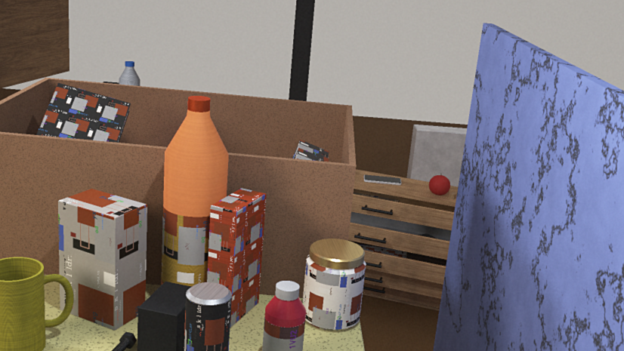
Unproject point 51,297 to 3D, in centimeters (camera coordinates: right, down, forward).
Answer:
(-37.9, 17.8, 112.2)

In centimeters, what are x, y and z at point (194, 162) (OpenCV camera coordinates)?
(-15.7, -1.7, 102.9)

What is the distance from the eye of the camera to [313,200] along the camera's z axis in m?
1.137

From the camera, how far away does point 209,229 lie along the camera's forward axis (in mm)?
1052

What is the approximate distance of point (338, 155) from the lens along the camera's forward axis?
1521mm

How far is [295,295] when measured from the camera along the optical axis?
97.1 cm

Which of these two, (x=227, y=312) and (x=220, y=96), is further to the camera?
(x=220, y=96)

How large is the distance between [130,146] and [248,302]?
0.936 ft

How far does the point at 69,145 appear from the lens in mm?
1124

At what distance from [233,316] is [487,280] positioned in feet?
1.763

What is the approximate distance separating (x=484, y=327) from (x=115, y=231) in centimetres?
72.6

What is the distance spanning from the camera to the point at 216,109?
150.1 centimetres

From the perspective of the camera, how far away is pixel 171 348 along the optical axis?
95.4cm

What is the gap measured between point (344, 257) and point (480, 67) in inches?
26.17

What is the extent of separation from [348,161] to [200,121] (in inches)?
9.59

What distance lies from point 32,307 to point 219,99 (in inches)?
25.46

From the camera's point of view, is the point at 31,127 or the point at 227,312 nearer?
the point at 227,312

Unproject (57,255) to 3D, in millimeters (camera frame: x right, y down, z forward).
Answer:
(-389, 123, 1179)

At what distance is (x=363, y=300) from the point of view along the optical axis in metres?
2.934

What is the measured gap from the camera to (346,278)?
1.069 m
